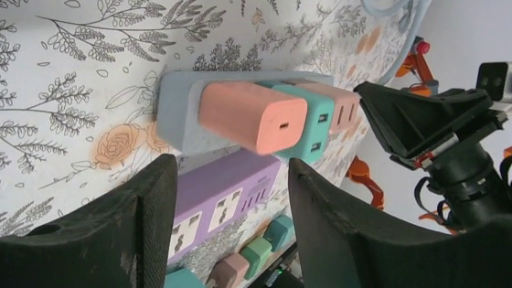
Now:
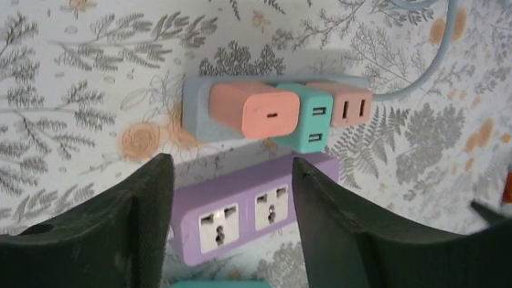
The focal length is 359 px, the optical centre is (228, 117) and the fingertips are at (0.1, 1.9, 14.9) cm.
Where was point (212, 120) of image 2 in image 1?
[201, 125]
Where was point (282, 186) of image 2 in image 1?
[238, 190]
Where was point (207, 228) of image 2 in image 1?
[172, 238]
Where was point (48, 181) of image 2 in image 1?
out of view
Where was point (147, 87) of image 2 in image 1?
[140, 83]
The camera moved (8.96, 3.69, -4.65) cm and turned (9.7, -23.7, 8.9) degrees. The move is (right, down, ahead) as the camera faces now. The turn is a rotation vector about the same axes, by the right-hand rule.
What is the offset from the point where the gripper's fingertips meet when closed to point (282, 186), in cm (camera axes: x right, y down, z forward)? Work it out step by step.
In image 1: (238, 190)
Lens distortion: small
Corrected for the turn = (238, 190) rotated by (-9.7, 23.7, -8.9) degrees = (422, 254)
Shift in x = 422 − 282 = 140 px
Pixels from centre = 422 − 228 = 194 px
Depth = (focal length × move right − pixels from centre × move ahead) ÷ shift = (359 × 8.96 − 194 × (-4.65)) ÷ 140 = (3216.64 − (-902.1)) ÷ 140 = 4118.74 ÷ 140 = 29.4 cm
Right of the camera = (x − centre x) × depth ÷ focal length = (282 − 228) × 29.4 ÷ 359 = 4.4 cm
Down from the camera = (y − centre y) × depth ÷ focal length = (186 − 117) × 29.4 ÷ 359 = 5.7 cm
Offset = (right, down, depth) − fingertips = (4.4, 5.7, 29.4) − (0.1, 1.9, 14.9) = (4.3, 3.8, 14.5) cm
Between the fingers? no
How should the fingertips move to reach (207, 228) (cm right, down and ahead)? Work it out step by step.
In image 1: (172, 238)
Lens distortion: small
Corrected for the turn = (172, 238) rotated by (-9.7, 23.7, -8.9) degrees = (352, 313)
Shift in x = 352 − 207 = 145 px
Pixels from centre = 352 − 228 = 124 px
Depth = (focal length × move right − pixels from centre × move ahead) ÷ shift = (359 × 8.96 − 124 × (-4.65)) ÷ 145 = (3216.64 − (-576.6)) ÷ 145 = 3793.24 ÷ 145 = 26.2 cm
Right of the camera = (x − centre x) × depth ÷ focal length = (207 − 228) × 26.2 ÷ 359 = -1.5 cm
Down from the camera = (y − centre y) × depth ÷ focal length = (228 − 117) × 26.2 ÷ 359 = 8.1 cm
Offset = (right, down, depth) − fingertips = (-1.5, 8.1, 26.2) − (0.1, 1.9, 14.9) = (-1.6, 6.2, 11.3) cm
Between the fingers? no
